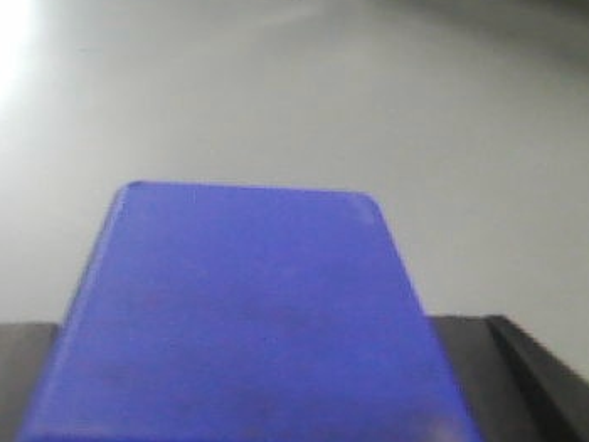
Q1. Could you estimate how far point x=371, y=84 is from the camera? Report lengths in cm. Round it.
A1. The depth is 205 cm.

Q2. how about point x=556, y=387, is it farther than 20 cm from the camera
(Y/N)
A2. N

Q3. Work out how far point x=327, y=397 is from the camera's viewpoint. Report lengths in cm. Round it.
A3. Around 8 cm.

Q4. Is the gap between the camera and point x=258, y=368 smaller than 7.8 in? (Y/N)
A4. Y

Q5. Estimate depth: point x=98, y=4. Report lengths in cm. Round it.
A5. Close to 265 cm.

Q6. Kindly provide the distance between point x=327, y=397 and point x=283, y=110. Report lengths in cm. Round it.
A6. Best guess: 198 cm.

